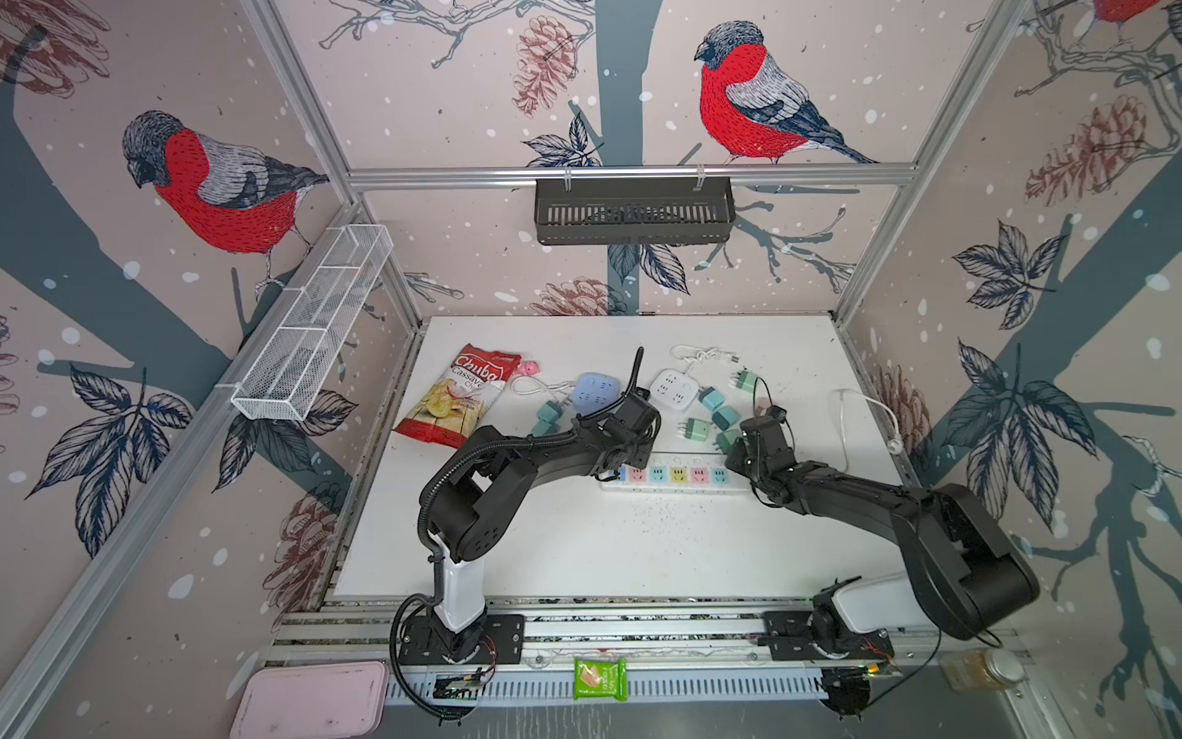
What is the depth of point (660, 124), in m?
0.90
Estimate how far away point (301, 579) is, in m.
0.82
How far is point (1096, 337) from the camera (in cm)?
59.2
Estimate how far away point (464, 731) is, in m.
0.68
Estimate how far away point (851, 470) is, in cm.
95.3
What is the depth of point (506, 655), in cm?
73.1
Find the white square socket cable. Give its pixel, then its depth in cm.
(695, 355), 112.9 cm
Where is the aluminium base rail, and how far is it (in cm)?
(721, 650), 74.1 cm
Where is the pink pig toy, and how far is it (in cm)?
(528, 368), 110.2 cm
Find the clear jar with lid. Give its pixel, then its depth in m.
(972, 670), 0.654 m
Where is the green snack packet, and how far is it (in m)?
(591, 678), 0.702 m
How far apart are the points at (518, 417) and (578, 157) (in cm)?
58.4
